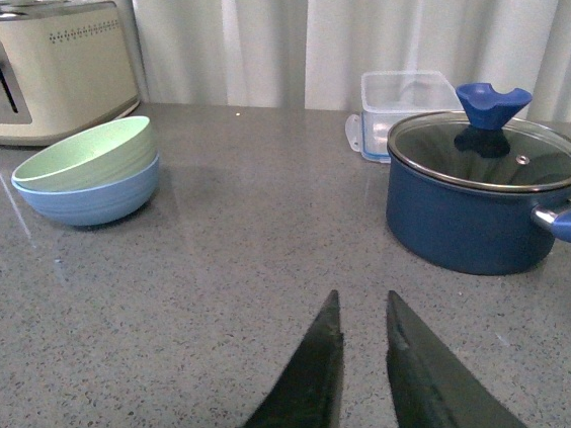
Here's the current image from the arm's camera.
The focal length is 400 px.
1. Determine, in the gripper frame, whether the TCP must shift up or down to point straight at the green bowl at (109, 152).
Down.
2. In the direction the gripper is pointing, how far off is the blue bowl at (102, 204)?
About 9.8 inches.
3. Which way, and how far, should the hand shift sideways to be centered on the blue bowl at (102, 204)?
8.3 inches to the left.
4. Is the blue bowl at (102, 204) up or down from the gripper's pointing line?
Down.
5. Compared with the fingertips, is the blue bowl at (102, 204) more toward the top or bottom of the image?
Top.
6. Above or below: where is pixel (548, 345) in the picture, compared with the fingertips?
Below.
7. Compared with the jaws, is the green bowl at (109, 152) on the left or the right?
Left.
